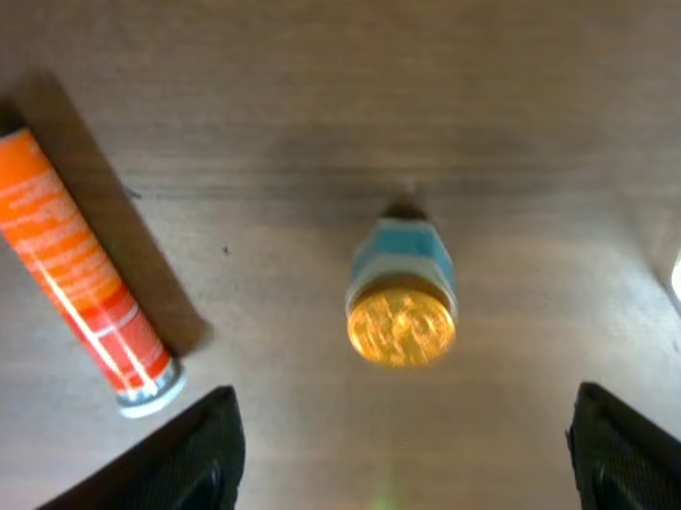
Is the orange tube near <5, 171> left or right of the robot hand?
left
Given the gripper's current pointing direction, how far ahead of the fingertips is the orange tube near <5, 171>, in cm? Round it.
~10 cm
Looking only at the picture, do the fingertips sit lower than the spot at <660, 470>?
no
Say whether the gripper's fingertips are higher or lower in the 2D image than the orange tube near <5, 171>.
lower
